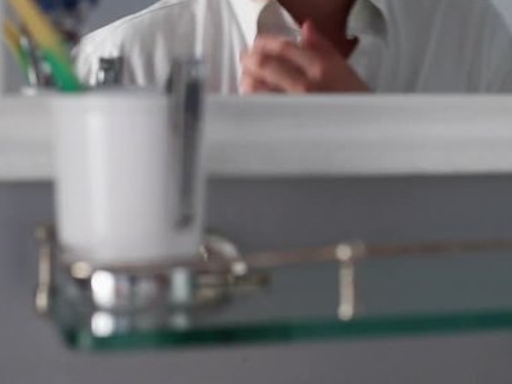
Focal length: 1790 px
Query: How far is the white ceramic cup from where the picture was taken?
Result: 97.6 centimeters.
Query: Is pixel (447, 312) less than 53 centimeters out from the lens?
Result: No.
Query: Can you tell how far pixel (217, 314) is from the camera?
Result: 97.6 centimeters.
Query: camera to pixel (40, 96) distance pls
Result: 106.5 centimeters.
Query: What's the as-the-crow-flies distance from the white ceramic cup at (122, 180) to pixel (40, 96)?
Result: 11.5 centimeters.
